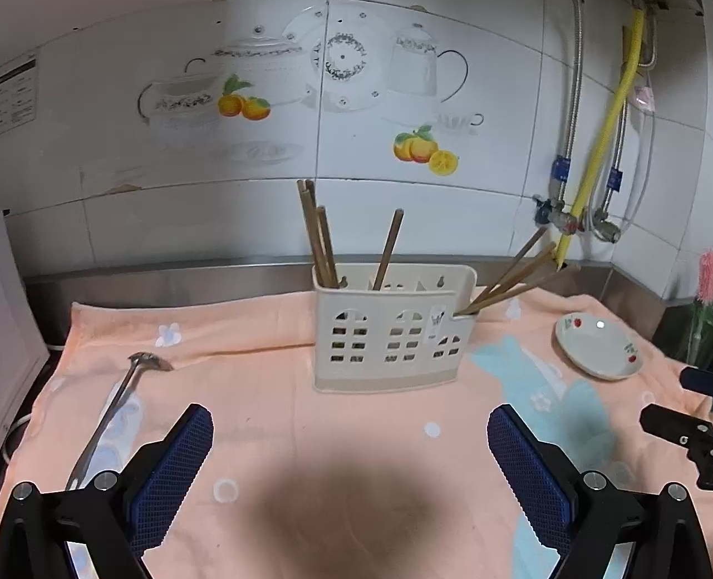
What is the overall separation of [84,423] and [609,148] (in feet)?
2.89

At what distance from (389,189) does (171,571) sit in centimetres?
50.0

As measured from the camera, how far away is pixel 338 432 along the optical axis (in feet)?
1.14

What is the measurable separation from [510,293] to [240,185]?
350mm

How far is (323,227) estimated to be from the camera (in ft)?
0.97

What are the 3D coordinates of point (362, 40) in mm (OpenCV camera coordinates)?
(8, -312, 345)

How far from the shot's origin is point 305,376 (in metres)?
0.42

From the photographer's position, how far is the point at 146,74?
30.0 centimetres

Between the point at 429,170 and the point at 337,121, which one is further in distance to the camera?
the point at 429,170

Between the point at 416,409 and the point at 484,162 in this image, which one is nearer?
the point at 416,409

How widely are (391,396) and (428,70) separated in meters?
0.43

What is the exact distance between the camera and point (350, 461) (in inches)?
12.41

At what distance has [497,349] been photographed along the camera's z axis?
0.51 meters

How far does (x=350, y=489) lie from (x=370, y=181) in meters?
0.37

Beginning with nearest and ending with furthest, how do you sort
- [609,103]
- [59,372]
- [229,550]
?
1. [229,550]
2. [59,372]
3. [609,103]

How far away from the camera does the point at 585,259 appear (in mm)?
599

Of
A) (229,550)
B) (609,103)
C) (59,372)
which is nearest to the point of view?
(229,550)

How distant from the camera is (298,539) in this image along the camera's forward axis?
0.23 metres

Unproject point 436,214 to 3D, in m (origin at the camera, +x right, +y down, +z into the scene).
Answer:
(0.117, -0.111, 0.486)

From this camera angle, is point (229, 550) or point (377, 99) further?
point (377, 99)

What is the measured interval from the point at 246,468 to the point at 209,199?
32.3cm

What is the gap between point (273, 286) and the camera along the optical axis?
1.483 feet

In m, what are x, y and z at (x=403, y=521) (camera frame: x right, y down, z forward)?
(0.044, 0.209, 0.256)
